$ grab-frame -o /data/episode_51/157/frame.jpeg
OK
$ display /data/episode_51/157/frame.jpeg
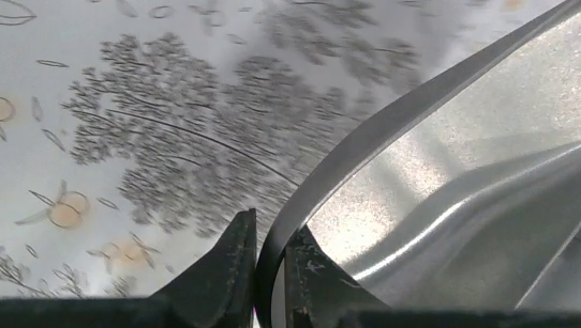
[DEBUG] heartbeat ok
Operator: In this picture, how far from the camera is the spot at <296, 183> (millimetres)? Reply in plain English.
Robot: The camera is 203 mm from the spot at <296, 183>.
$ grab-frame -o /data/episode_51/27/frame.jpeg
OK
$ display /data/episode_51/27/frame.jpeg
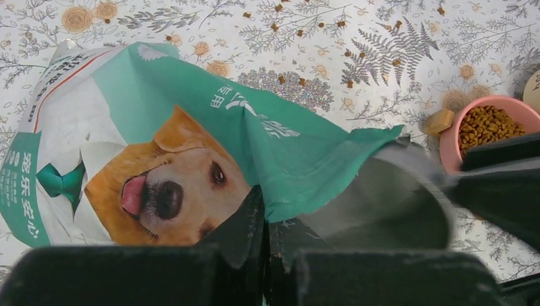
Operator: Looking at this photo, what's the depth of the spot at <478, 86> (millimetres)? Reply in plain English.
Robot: Depth: 460 mm.
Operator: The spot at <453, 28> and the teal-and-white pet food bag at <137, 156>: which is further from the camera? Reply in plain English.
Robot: It would be the spot at <453, 28>.
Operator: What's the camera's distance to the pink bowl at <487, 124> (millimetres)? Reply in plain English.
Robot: 398 mm.
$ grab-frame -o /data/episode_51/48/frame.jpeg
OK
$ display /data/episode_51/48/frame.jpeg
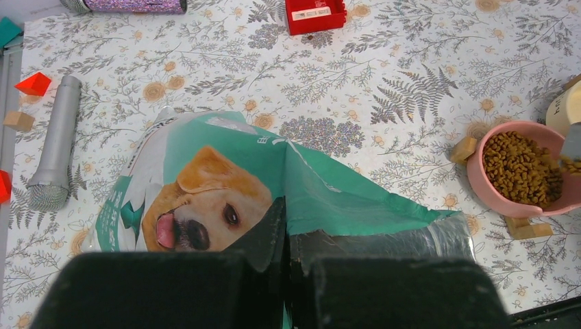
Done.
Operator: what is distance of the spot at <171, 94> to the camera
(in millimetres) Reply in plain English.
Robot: Roughly 505 mm from the viewpoint.
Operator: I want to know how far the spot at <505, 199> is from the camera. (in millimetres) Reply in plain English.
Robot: I'd say 355 mm.
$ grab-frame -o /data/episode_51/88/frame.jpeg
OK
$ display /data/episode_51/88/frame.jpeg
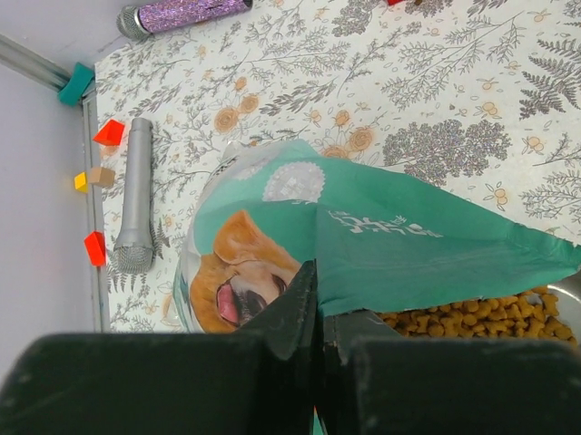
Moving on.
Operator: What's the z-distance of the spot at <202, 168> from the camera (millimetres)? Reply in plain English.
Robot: Roughly 557 mm.
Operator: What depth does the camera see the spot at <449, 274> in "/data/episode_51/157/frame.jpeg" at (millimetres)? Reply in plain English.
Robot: Estimated at 183 mm.
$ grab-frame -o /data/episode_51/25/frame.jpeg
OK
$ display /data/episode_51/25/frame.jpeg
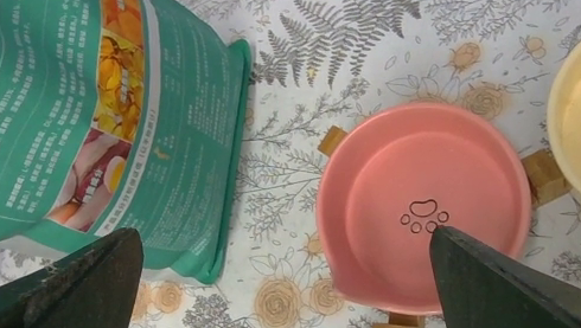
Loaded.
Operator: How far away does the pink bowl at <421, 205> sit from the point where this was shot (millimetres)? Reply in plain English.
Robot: Looks like 329 mm.
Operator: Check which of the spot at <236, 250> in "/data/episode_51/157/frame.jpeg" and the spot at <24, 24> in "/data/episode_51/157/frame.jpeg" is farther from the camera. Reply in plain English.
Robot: My answer is the spot at <24, 24> in "/data/episode_51/157/frame.jpeg".
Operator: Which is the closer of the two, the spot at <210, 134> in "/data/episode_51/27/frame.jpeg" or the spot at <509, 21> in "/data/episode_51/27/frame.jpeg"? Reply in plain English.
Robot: The spot at <210, 134> in "/data/episode_51/27/frame.jpeg", it seems.
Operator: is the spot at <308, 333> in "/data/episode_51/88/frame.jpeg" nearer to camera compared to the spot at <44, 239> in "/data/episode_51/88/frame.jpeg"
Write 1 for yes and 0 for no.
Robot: 1
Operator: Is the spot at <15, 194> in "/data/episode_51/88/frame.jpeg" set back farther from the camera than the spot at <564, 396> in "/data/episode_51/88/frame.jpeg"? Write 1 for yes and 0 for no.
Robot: 1
